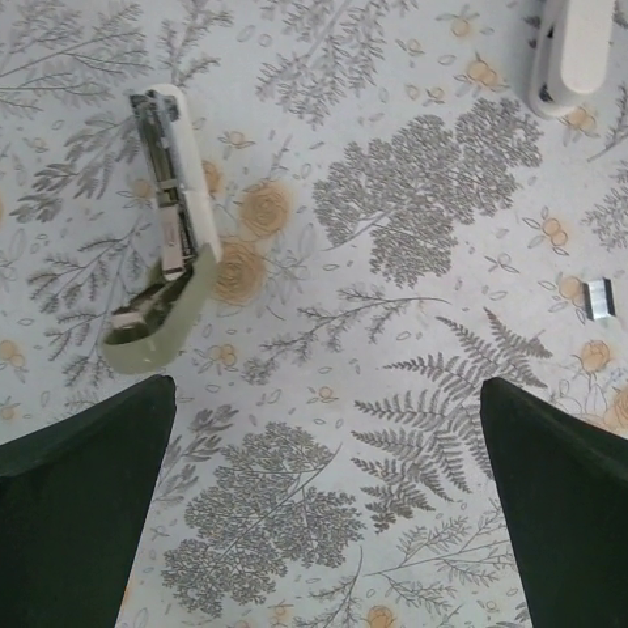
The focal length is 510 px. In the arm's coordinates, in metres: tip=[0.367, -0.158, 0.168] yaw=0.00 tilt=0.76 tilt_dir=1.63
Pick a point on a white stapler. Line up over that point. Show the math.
White stapler: at (576, 26)
Going straight down, the gripper lands at: (342, 319)
Error right in the picture ≈ 0.110 m
Error up in the picture ≈ 0.146 m
Picture right, in the arm's axes = (cos(yaw), sin(yaw)) = (cos(0.00), sin(0.00)) = (1.000, 0.000)
Picture up, in the arm's axes = (-sin(yaw), cos(yaw)) = (0.000, 1.000)
Move = error right * picture right + error up * picture up = 0.110 * (1.000, 0.000) + 0.146 * (0.000, 1.000) = (0.110, 0.146) m
New position = tip + move = (0.367, -0.158) + (0.110, 0.146) = (0.477, -0.012) m
Length of the move = sqrt(0.110^2 + 0.146^2) = 0.183 m
Lined up before the move (within 0.02 m)? 0.183 >= 0.02, so no
